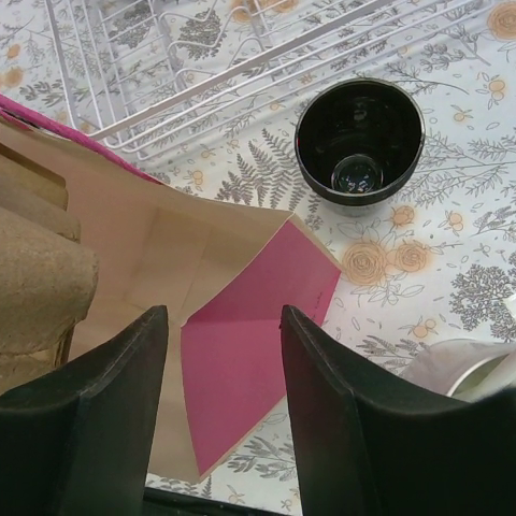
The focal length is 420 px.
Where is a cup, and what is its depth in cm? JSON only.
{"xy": [359, 137], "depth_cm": 36.1}
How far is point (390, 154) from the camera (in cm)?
34.8
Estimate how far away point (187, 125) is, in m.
0.465
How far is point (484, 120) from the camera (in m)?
0.384
